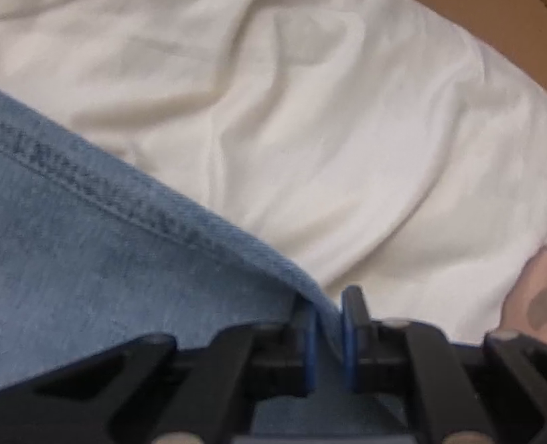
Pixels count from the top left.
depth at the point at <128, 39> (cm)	18
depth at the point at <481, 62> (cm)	26
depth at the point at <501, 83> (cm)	27
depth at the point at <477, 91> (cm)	26
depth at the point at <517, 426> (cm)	7
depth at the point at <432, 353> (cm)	9
